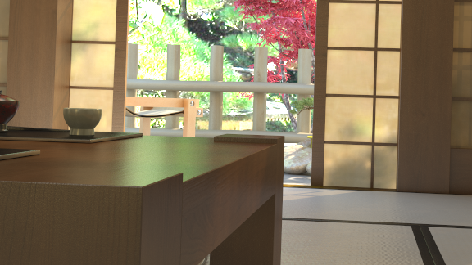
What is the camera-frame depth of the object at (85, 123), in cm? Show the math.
Edge pixels: (63, 116), (101, 116)
True size parallel to the image plane ≈ 7.5 cm
Size in pixels = 101 - 63 = 38 px
Focal length ≈ 730 px
Distance from the camera = focal length · true size / size in pixels = 730 · 7.5 / 38 = 144.1 cm
